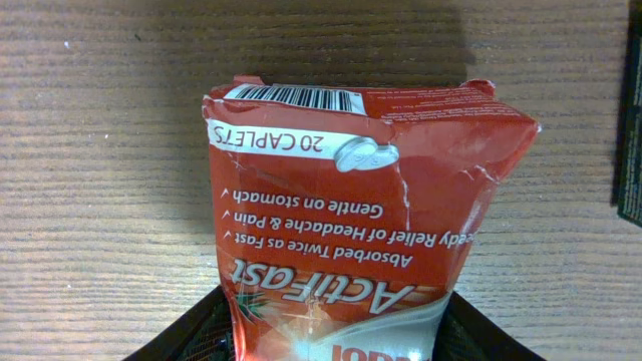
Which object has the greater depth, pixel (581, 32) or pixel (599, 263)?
pixel (599, 263)

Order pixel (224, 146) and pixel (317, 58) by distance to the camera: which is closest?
pixel (224, 146)

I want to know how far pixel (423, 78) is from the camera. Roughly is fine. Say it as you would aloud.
ninety-six millimetres

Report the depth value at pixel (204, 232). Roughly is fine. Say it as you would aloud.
one hundred fourteen millimetres

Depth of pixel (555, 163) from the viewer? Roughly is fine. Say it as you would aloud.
one hundred five millimetres

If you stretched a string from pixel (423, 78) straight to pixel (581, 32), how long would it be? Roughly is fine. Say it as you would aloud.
forty-five millimetres

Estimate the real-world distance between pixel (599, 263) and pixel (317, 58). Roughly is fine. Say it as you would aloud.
one hundred twenty-four millimetres

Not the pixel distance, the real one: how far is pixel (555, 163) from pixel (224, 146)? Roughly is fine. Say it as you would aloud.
one hundred three millimetres

